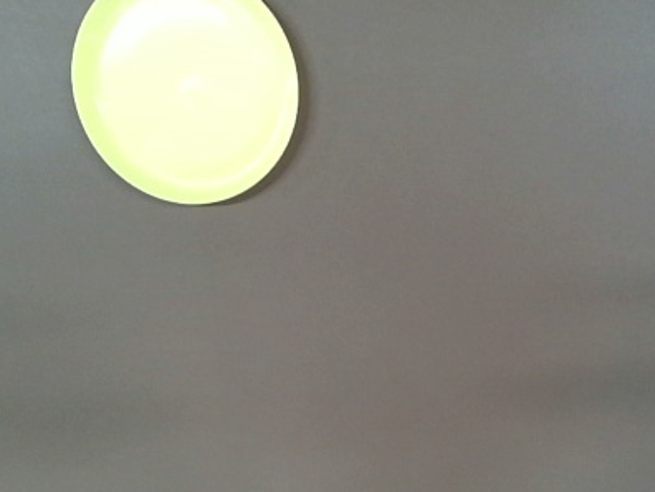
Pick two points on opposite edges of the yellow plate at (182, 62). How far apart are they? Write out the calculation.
Actual size ≈ 18.4 cm
Edges: (71, 82), (296, 82)
Size in pixels = 296 - 71 = 225 px
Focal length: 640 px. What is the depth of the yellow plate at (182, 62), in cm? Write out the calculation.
Depth = focal length × actual size / size in pixels = 640 × 18.4 / 225 = 52.3 cm
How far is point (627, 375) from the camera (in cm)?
60.8
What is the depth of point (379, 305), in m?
0.59
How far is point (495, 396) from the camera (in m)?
0.62
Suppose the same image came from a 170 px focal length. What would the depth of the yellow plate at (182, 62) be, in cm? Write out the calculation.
Depth = focal length × actual size / size in pixels = 170 × 18.4 / 225 = 13.9 cm
